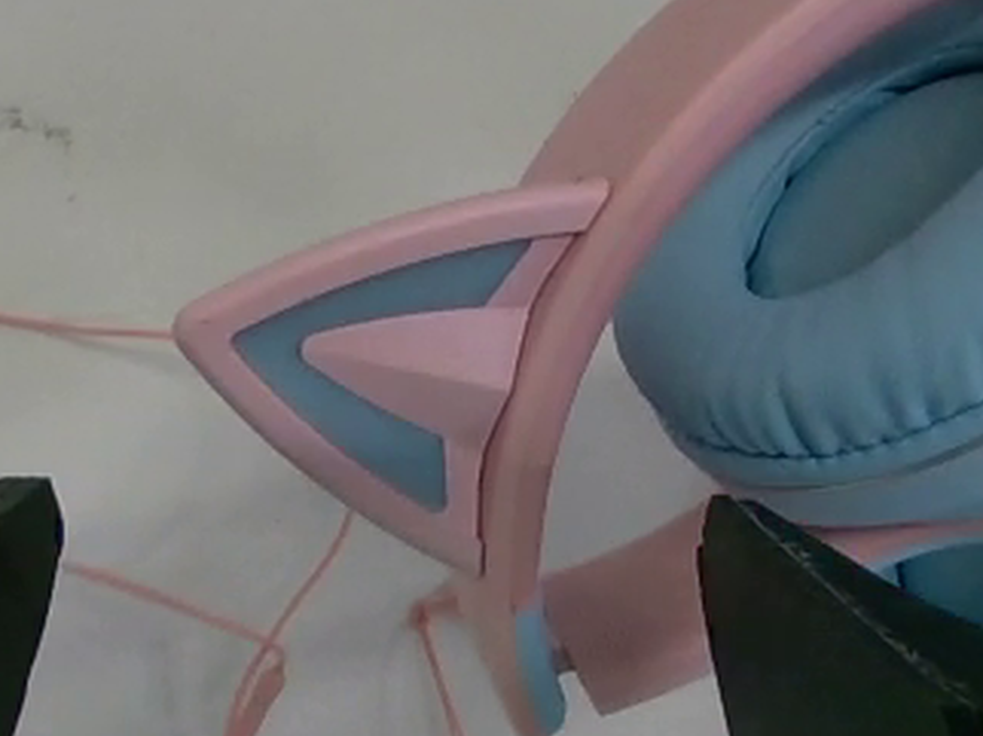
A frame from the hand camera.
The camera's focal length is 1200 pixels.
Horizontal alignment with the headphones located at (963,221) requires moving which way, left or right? Right.
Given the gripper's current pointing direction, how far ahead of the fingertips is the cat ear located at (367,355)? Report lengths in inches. ~0.3 in.
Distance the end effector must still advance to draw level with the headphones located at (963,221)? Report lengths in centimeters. ~1.9 cm.
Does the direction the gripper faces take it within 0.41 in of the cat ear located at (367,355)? No.
